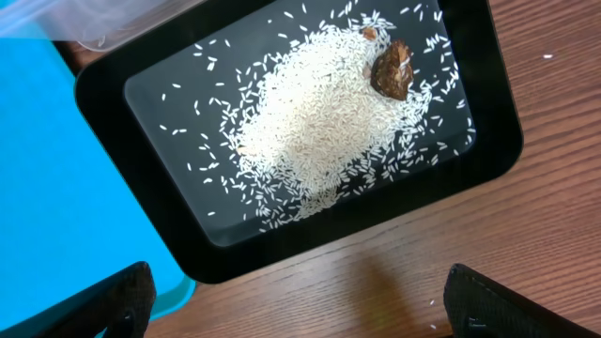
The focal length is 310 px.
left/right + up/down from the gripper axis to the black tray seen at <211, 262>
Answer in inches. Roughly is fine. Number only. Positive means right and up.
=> [-3, -5]
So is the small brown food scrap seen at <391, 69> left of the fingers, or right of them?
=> right
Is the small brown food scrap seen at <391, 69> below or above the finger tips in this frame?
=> above
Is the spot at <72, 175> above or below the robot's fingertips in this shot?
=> above
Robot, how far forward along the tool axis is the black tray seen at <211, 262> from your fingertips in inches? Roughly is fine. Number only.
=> 5
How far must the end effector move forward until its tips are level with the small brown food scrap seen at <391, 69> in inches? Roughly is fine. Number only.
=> 6
